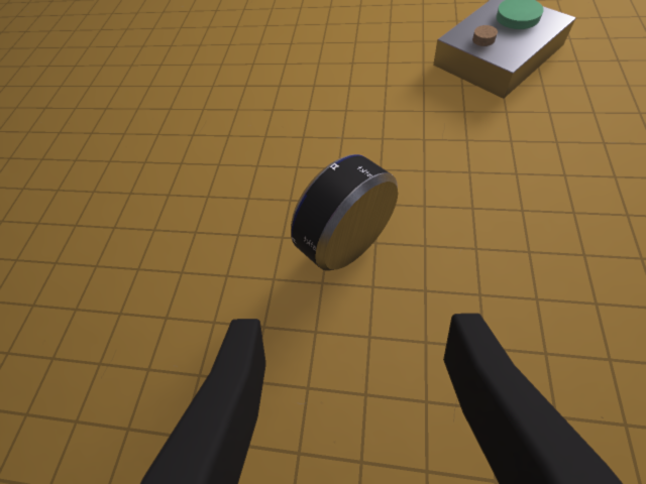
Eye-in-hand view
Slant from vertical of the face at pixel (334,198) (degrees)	71°
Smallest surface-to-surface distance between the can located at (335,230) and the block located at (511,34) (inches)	7 inches
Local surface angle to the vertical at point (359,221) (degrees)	0°
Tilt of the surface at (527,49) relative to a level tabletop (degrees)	0°
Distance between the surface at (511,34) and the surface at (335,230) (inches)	12 inches
